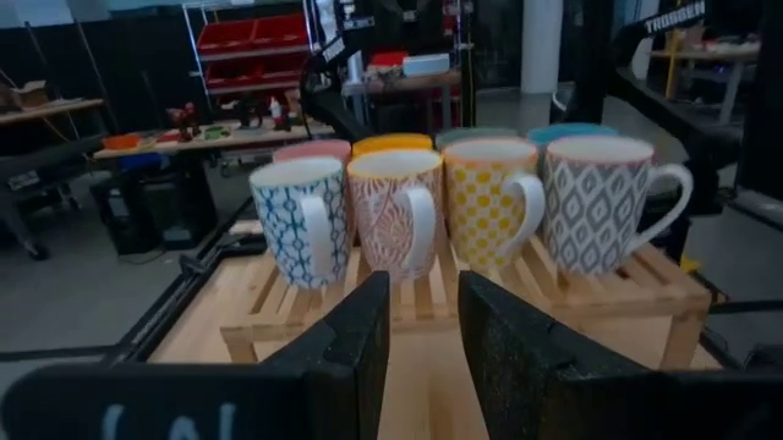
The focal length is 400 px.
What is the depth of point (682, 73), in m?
4.872
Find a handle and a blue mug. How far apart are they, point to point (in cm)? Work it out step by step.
Handle: pixel (673, 170), depth ≈ 30.1 cm
Blue mug: pixel (297, 185), depth ≈ 32.1 cm
Gap in the image plane ≈ 29.2 cm
Depth gap = 32.1 - 30.1 = 2.0 cm
Total distance = √(gap in the image plane² + depth gap²) = √(29.2² + 2.0²) = 29.3 cm
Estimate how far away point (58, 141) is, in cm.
409.2
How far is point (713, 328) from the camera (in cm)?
169.6
